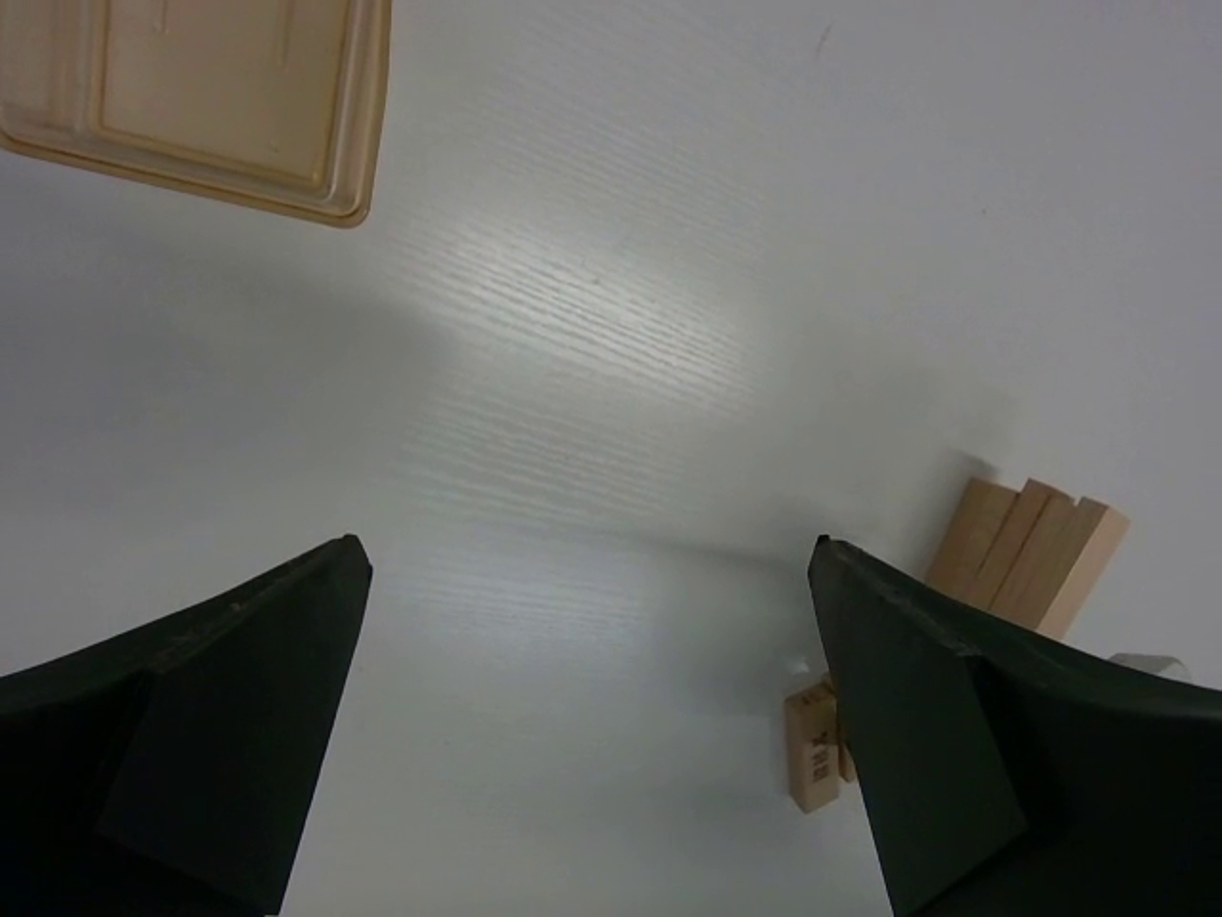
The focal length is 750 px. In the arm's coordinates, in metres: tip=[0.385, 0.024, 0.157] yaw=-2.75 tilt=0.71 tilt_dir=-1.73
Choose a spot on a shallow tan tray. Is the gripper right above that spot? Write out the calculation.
Shallow tan tray: pixel (193, 86)
Spot straight below the gripper: (435, 409)
Gap right in the image ≈ -0.065 m
Gap up in the image ≈ 0.105 m
Image right, in the arm's axes = (cos(yaw), sin(yaw)) = (cos(-2.75), sin(-2.75)) = (-0.924, -0.382)
Image up, in the arm's axes = (-sin(yaw), cos(yaw)) = (0.382, -0.924)
Move = gap right × image right + gap up × image up = -0.065 × (-0.924, -0.382) + 0.105 × (0.382, -0.924) = (0.100, -0.072) m
Goal = tip + move = (0.385, 0.024) + (0.100, -0.072) = (0.485, -0.048) m
Length of the move = √(0.100² + (-0.072)²) = 0.123 m
Lined up (within 0.02 m)? 0.123 ≥ 0.02, so no
